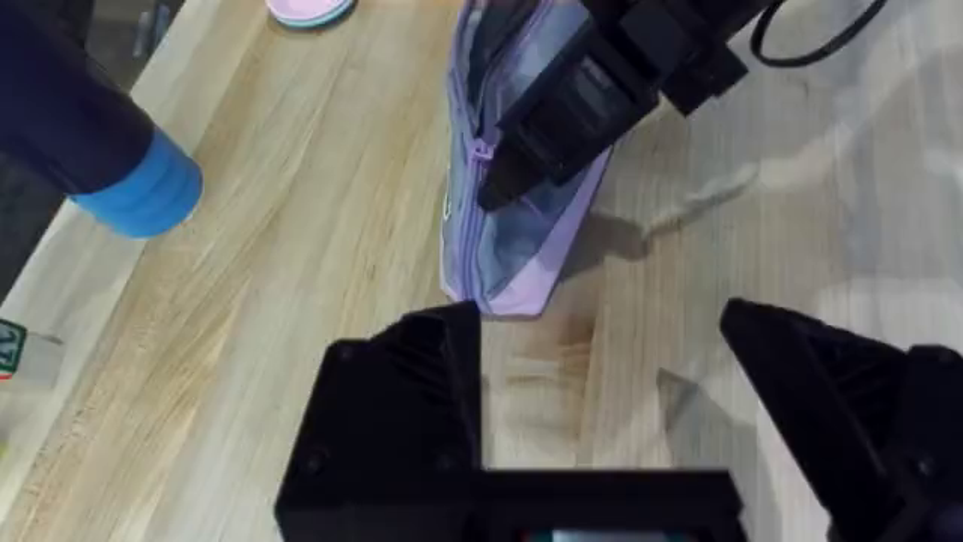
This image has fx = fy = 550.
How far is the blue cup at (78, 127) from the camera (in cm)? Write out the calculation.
Actual size ≈ 6.8 cm
Edges: (41, 175), (112, 85)
Apparent size = √((112 - 41)² + (175 - 85)²) = 115 px
Depth = focal length · actual size / apparent size = 550 · 6.8 / 115 = 32.5 cm
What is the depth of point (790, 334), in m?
0.143
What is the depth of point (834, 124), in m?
0.368
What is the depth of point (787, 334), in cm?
14.3
